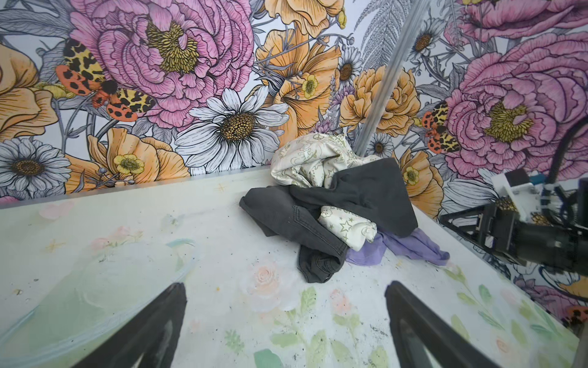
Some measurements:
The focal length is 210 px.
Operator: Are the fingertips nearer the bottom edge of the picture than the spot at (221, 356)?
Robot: no
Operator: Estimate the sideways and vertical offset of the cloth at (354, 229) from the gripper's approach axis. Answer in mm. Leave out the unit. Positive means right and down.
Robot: (143, 192)
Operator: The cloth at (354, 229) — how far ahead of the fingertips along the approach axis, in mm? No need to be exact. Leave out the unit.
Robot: 273
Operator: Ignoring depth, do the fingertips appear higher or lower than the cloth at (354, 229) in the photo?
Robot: lower
